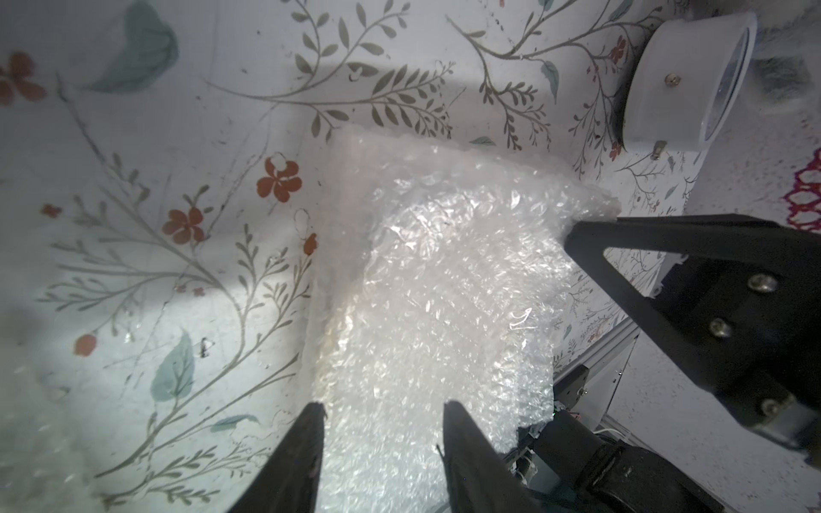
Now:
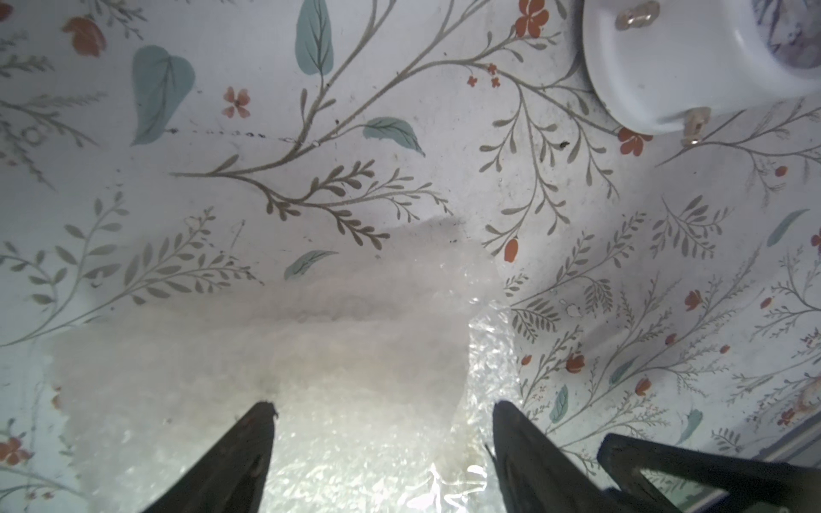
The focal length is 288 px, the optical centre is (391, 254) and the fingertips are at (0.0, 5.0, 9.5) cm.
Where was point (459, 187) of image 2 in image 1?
[557, 134]
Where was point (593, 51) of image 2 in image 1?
[636, 89]
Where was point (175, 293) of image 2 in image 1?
[402, 122]
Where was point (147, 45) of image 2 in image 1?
out of view
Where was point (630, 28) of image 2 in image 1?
[667, 85]
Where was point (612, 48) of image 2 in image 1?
[646, 91]
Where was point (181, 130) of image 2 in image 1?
out of view
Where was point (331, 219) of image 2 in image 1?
[504, 118]
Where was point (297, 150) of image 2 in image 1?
[512, 54]
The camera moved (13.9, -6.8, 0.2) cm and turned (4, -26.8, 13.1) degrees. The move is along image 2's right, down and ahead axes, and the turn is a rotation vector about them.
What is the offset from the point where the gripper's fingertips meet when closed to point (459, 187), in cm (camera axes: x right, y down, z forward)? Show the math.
Match in image 1: (557, 134)
Lens distortion: small
Corrected for the turn = (557, 134) rotated by (-4, 26.8, -13.1) degrees = (756, 34)
Shift in x = 756 - 459 = 297 px
Pixels from centre = 756 - 391 = 365 px
Depth = (focal length × move right - pixels from centre × move ahead) / shift = (288 × 13.9 - 365 × 0.2) / 297 = (4003.2 - 73) / 297 = 3930.2 / 297 = 13.2 cm
Right of the camera ≈ 3.1 cm
Down from the camera ≈ -2.9 cm
Offset = (right, down, depth) - fingertips = (3.1, -2.9, 13.2) - (0.0, 5.0, 9.5) = (3.1, -7.9, 3.7) cm
Between the fingers? no
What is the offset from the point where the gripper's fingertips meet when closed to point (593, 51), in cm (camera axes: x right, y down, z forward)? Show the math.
Match in image 1: (636, 89)
Lens distortion: small
Corrected for the turn = (636, 89) rotated by (-4, 26.8, -13.1) degrees = (920, -111)
Shift in x = 920 - 593 = 327 px
Pixels from centre = 920 - 391 = 529 px
Depth = (focal length × move right - pixels from centre × move ahead) / shift = (288 × 13.9 - 529 × 0.2) / 327 = (4003.2 - 105.8) / 327 = 3897.4 / 327 = 11.9 cm
Right of the camera ≈ 8.5 cm
Down from the camera ≈ -7.9 cm
Offset = (right, down, depth) - fingertips = (8.5, -7.9, 11.9) - (0.0, 5.0, 9.5) = (8.5, -12.9, 2.4) cm
Between the fingers? no
